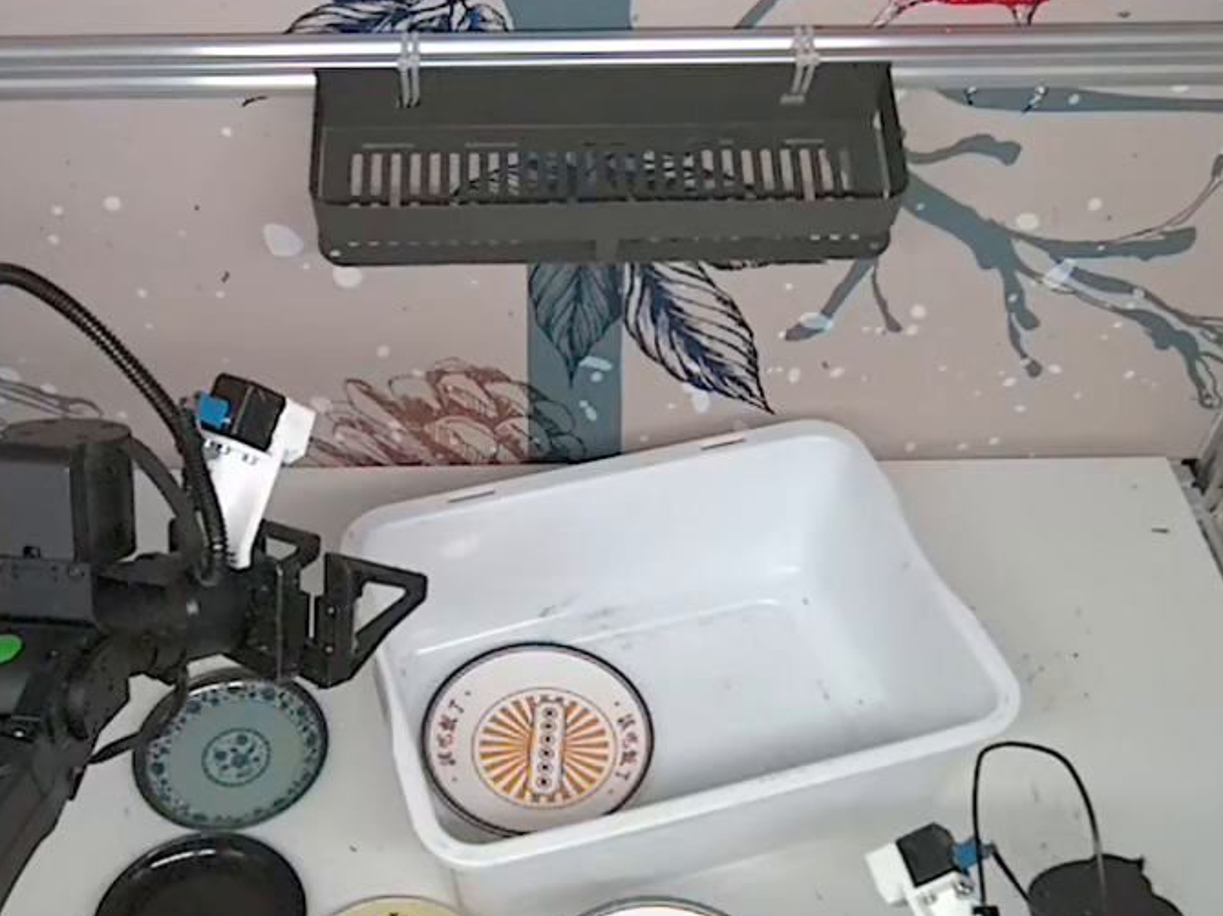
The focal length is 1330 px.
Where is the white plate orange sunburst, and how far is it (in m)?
(507, 801), 1.003 m
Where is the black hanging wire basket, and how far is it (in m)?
(797, 163), 0.954 m
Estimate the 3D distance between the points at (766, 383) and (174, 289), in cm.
52.9
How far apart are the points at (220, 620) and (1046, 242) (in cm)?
78.7
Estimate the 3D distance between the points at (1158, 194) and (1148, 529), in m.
0.300
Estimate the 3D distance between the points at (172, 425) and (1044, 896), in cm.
48.9
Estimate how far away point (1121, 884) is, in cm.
64.5
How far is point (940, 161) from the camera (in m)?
1.036
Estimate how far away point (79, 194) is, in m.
1.059
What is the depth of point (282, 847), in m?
0.997
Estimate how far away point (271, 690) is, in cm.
107.7
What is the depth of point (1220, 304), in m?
1.134
